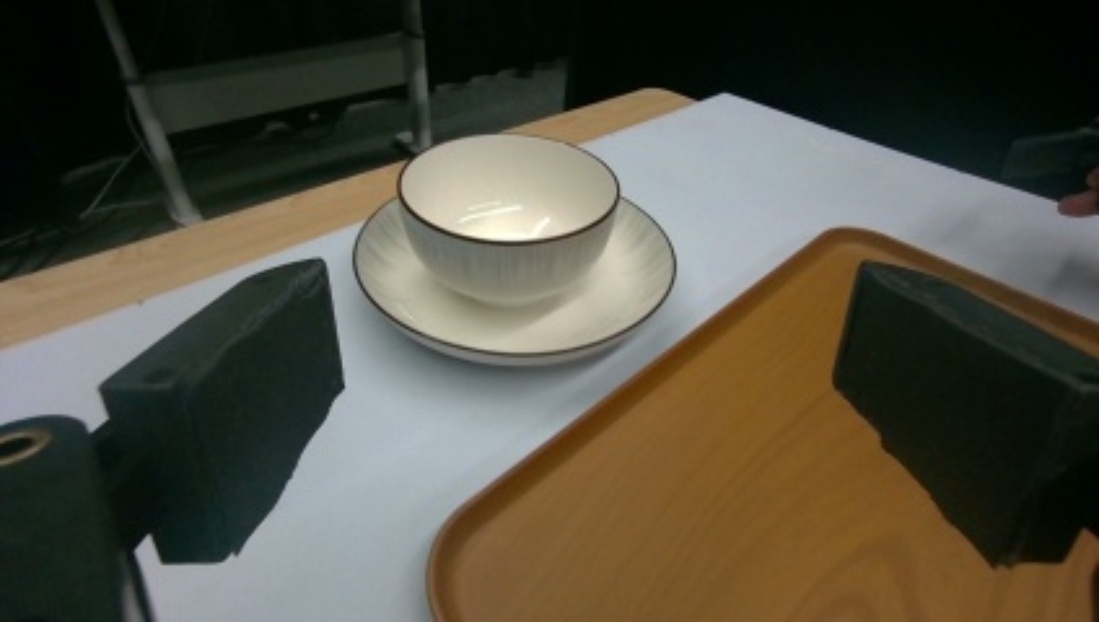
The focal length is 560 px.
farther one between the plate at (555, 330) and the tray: The plate.
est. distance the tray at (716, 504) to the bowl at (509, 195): 0.22 meters.
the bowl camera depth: 0.36 meters.
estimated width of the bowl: 0.10 meters.
